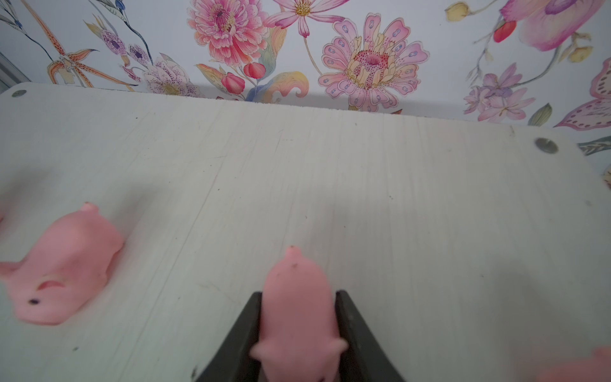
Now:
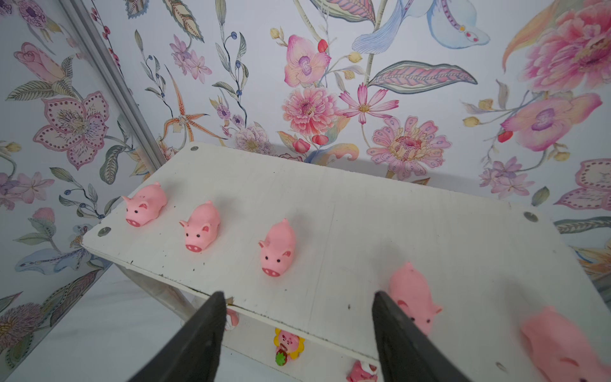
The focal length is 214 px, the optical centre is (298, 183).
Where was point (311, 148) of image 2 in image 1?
[247, 85]
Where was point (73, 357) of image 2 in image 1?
out of view
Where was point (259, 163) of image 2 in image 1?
[119, 105]
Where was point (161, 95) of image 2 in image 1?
[17, 24]
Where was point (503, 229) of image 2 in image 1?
[502, 172]
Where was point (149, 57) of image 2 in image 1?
out of view
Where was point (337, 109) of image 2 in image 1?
[266, 15]
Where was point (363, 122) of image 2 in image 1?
[305, 34]
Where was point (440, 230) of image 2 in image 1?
[398, 185]
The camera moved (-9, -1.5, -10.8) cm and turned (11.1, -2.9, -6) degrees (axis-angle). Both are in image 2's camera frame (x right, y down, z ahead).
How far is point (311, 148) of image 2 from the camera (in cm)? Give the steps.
In image 1: (247, 85)
Lens distortion: small, but non-square pixels can throw off triangulation
Estimated depth: about 51.7 cm
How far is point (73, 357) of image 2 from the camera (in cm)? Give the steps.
In image 1: out of view, so can't triangulate
Estimated depth: about 44.6 cm
